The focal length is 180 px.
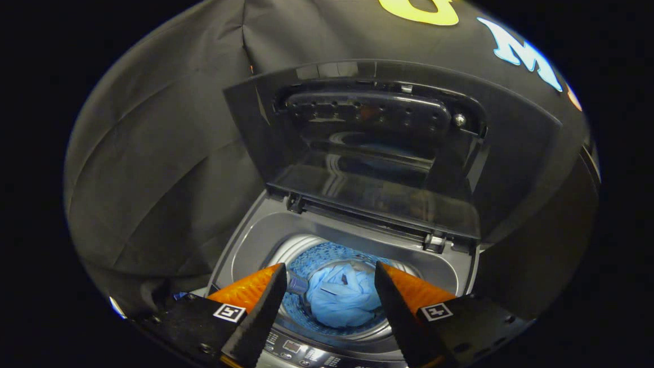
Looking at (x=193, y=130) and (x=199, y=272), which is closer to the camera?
(x=193, y=130)

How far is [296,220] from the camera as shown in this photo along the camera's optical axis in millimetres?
322

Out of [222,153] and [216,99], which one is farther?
[222,153]

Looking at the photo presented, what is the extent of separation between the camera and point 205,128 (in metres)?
0.486

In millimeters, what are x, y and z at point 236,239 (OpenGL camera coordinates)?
(-154, -106, -272)

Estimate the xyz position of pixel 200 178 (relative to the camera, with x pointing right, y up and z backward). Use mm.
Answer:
(-448, 32, -541)

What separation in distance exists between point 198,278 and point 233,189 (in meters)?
0.561

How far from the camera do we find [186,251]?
568 millimetres

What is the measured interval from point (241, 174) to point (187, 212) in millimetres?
275

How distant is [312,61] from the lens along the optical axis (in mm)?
482

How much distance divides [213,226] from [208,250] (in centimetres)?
15.2

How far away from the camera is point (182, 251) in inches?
21.62

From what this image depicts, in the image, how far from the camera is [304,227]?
12.97 inches

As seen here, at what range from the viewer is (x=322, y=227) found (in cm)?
29.8

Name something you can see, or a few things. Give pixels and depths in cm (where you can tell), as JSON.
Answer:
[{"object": "lid", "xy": [374, 154]}, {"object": "washing machine", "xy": [250, 250], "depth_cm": 28.0}, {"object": "blue clothes", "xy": [340, 297]}]

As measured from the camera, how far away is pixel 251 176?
0.684m

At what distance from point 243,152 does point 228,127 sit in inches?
4.96

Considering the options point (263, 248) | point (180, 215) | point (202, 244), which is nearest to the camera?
point (263, 248)
